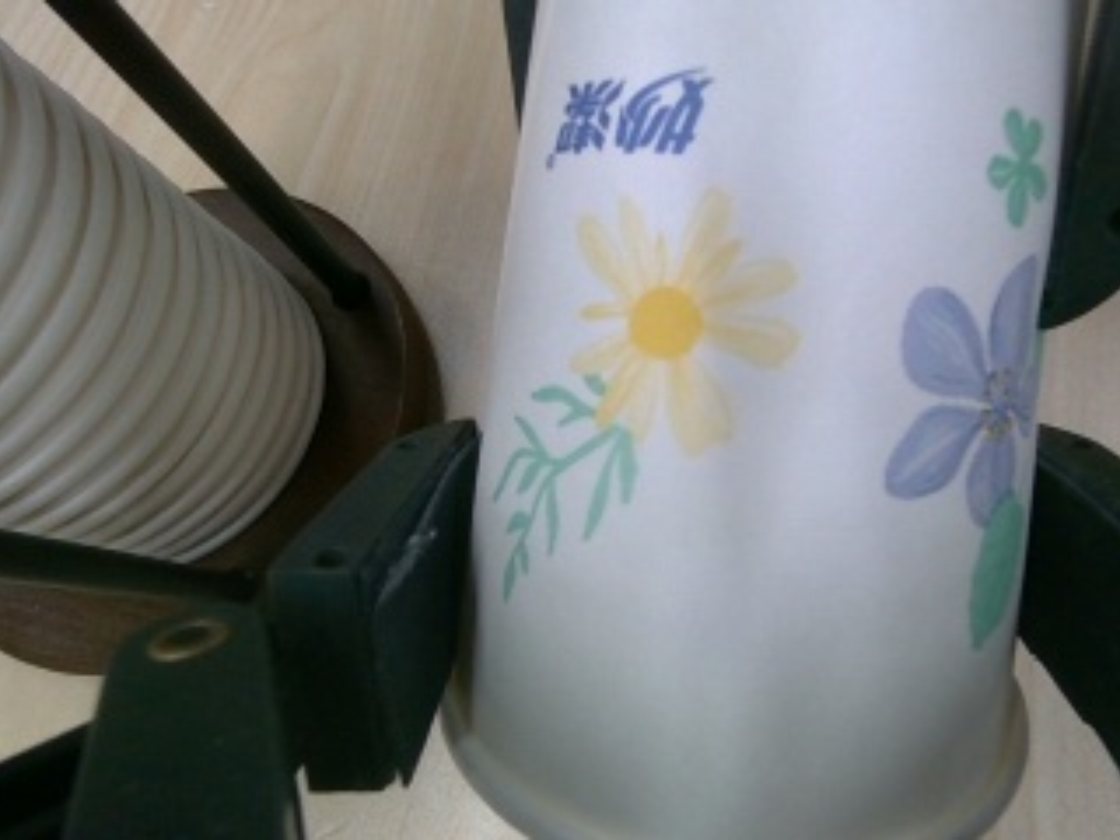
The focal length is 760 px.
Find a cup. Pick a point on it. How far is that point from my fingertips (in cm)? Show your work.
Where the fingertips would meet: at (726, 470), depth ~ 11.4 cm
Cup: at (757, 484), depth ~ 5.5 cm
Ahead = object depth - fingertip depth = 5.5 - 11.4 = -5.9 cm
Right of the fingertips ~ -0.3 cm
Down from the fingertips ~ -0.3 cm
Distance = sqrt(ahead**2 + right**2 + down**2) = sqrt((-5.9)**2 + (-0.3)**2 + (-0.3)**2) = 5.9 cm
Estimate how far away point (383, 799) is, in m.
0.139
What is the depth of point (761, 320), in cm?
5.4
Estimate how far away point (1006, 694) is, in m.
0.069
